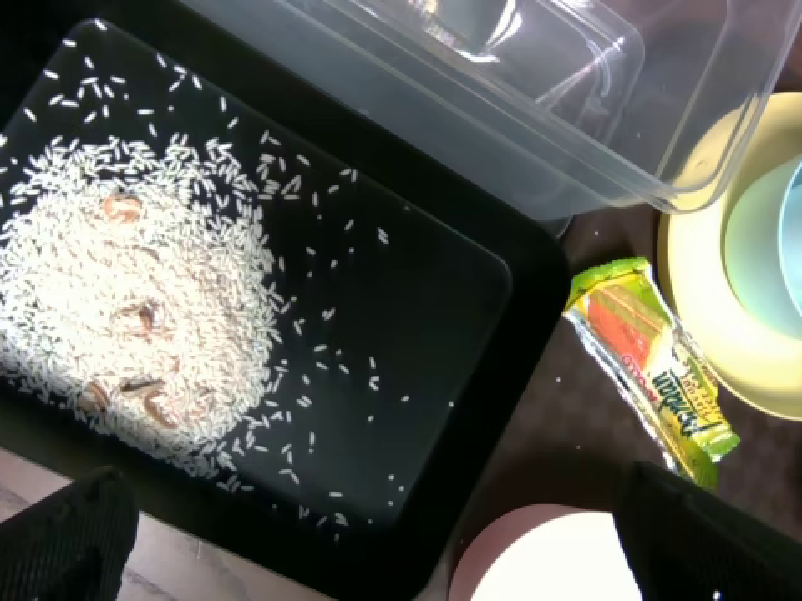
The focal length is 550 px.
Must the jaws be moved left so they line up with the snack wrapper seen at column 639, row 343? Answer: no
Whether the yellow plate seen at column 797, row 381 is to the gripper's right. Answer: yes
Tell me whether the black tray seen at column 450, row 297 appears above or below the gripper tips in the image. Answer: above
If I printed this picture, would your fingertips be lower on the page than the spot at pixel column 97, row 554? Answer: no
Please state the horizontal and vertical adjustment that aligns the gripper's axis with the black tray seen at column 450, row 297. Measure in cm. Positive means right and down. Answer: [4.2, 5.0]
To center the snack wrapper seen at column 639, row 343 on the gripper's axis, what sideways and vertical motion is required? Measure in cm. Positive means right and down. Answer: [14.8, 7.9]
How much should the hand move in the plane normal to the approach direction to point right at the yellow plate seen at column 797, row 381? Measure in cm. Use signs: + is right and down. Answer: [25.3, 11.0]
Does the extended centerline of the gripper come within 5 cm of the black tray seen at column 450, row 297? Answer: no
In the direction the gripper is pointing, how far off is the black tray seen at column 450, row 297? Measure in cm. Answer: 18.3
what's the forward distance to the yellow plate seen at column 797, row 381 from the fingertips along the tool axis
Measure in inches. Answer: 7.6
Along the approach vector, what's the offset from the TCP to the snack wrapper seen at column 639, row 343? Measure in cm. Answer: 18.6
